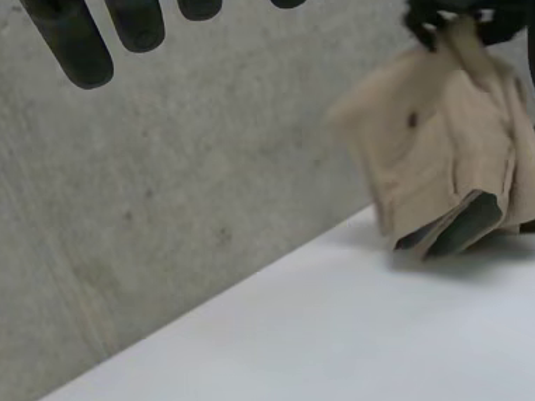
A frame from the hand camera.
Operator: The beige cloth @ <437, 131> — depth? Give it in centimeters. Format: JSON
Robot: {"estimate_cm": 54.2}
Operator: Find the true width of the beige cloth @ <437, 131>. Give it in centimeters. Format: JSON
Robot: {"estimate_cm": 16.9}
